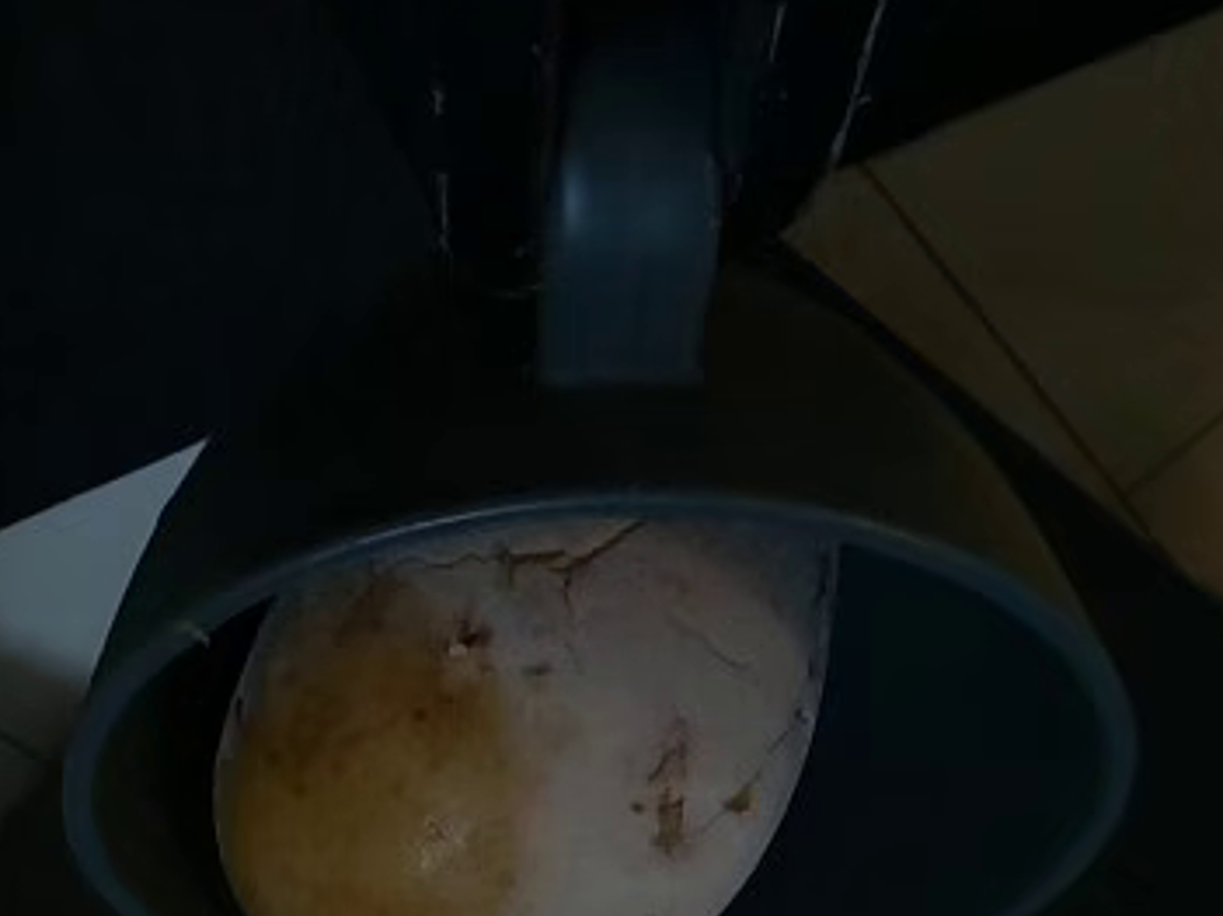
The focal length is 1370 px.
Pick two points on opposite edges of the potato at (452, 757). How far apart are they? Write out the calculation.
Real size: about 5.4 cm
Opposite edges: (225, 732), (789, 795)
Apparent size = sqrt((789 - 225)^2 + (795 - 732)^2) = 568 px
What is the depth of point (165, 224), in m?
0.667
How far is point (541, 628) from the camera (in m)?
0.111
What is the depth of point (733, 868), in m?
0.130
